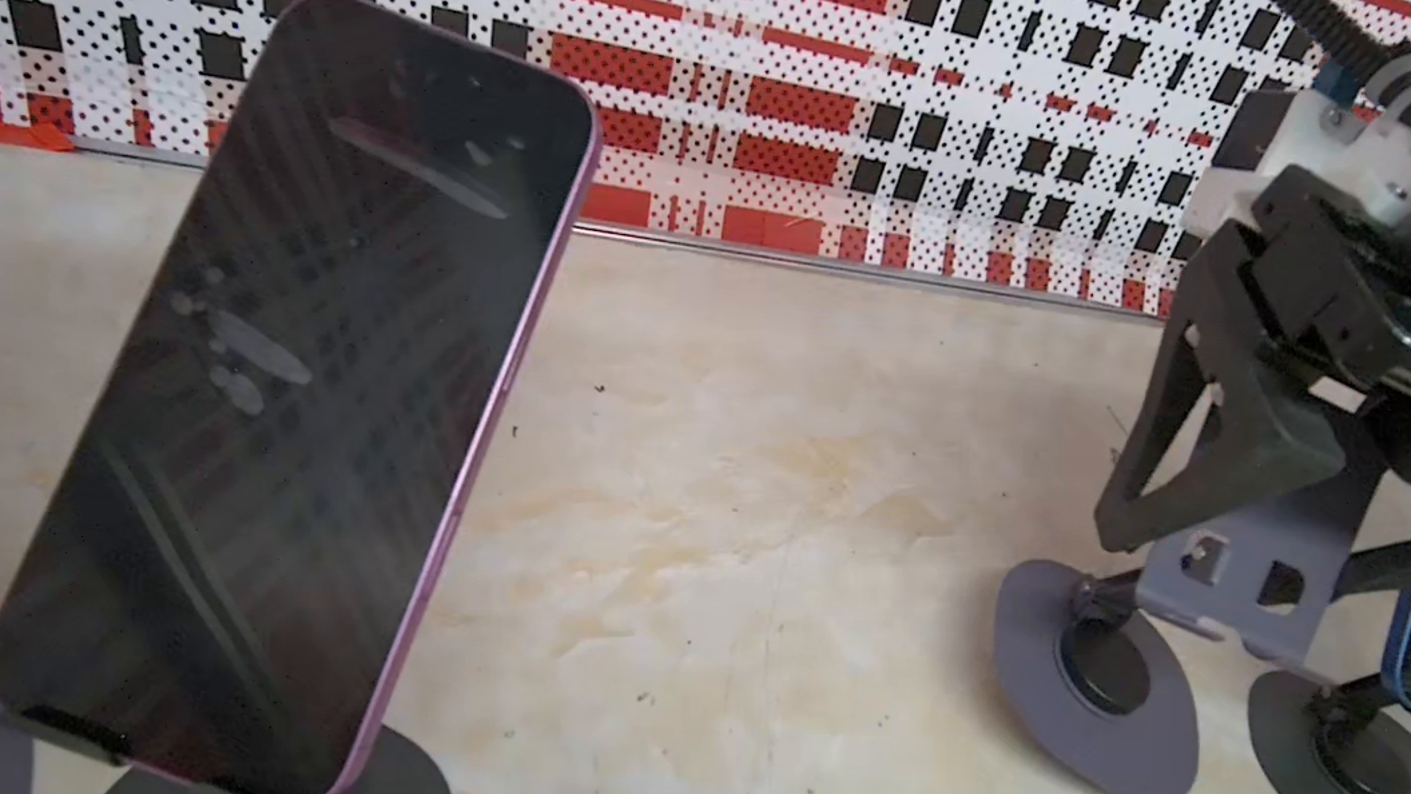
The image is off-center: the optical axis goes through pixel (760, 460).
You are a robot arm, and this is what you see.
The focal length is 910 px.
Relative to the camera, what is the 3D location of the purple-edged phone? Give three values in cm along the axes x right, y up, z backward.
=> [-10.5, -1.8, -17.2]
